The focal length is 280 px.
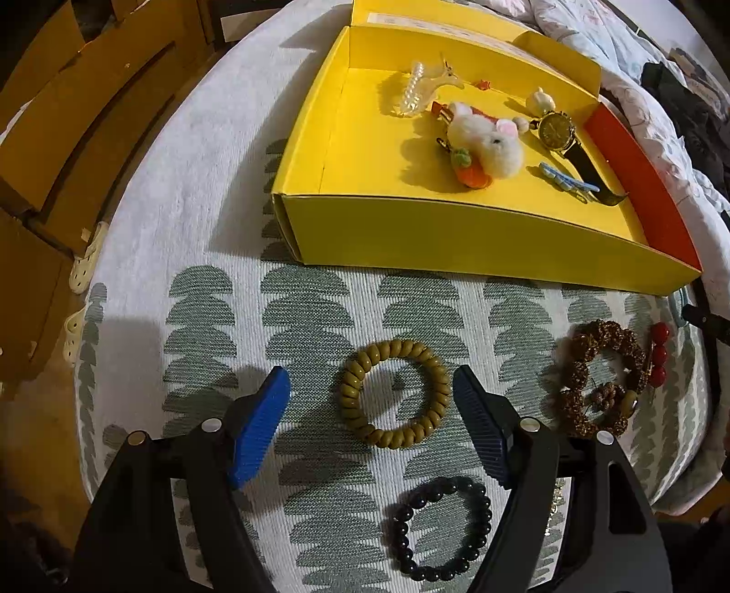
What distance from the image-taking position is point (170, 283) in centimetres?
14.0

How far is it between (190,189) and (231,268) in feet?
0.26

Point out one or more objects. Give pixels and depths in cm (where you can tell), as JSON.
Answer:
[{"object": "cloth", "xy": [191, 182], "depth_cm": 16.2}, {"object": "open yellow box", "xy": [456, 237], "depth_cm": 11.8}, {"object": "black bead bracelet", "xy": [401, 524]}, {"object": "olive bead bracelet", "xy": [349, 392]}, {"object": "watch", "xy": [554, 127], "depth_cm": 17.7}, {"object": "plush rabbit", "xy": [488, 146], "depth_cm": 13.3}]

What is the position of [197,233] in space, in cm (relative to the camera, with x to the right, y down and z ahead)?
(-10.4, -4.0, 14.9)

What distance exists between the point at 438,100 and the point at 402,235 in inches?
7.50

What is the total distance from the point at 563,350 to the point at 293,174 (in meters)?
0.18

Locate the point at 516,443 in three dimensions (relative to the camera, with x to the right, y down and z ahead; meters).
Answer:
(0.045, 0.044, 0.069)

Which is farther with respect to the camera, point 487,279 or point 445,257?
point 487,279

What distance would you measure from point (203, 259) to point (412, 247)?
0.12 metres

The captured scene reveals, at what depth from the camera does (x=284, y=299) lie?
143mm

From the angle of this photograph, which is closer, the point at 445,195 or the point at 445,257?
the point at 445,257

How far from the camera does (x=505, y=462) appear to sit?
6.3cm

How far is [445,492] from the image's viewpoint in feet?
0.39

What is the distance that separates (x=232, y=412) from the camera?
0.263 ft

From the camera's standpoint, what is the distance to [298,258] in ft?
0.46

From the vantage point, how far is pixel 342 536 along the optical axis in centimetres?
10.5

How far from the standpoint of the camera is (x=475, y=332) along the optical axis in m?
0.15

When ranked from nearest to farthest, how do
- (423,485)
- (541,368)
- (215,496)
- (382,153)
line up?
1. (215,496)
2. (423,485)
3. (541,368)
4. (382,153)
